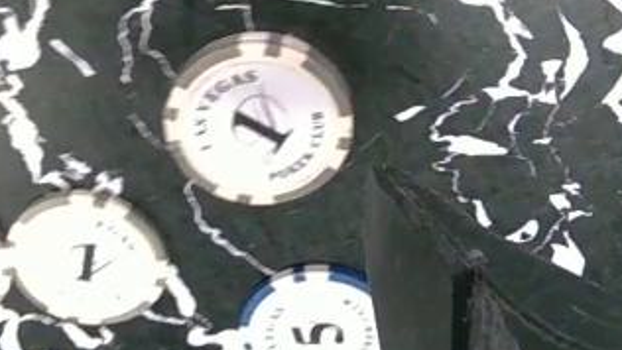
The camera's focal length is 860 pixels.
gripper aperture needed for the white poker chip located at (258, 115)?
roughly 4.0 centimeters
How far is the white poker chip located at (258, 115) from me, looking through this camera?
roughly 18.2 centimeters
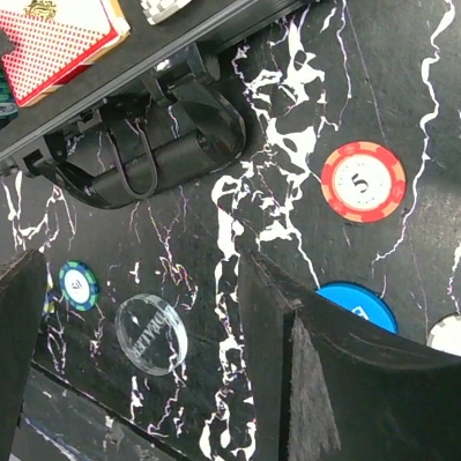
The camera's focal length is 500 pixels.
gripper aperture needed for the small red chip located at (363, 176)?
roughly 3.8 centimeters
How far is the small red chip located at (363, 176) from me, looking through this camera?
roughly 24.0 centimeters
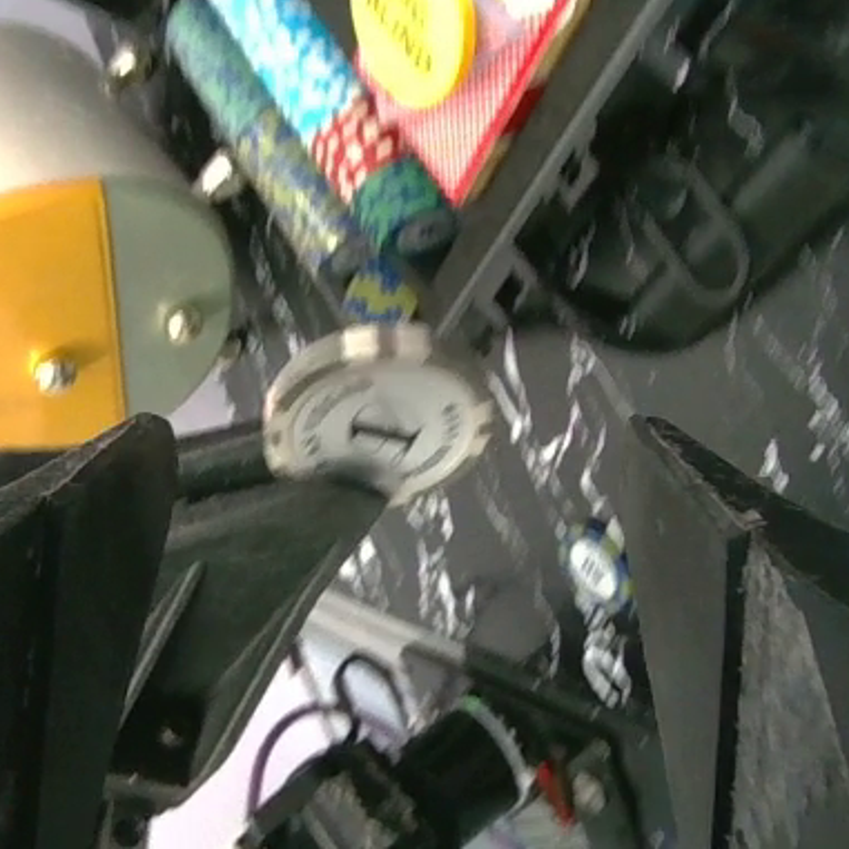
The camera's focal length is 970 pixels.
How far is the white poker chip located at (379, 404) from me, looking through this camera?
roughly 16.5 centimeters
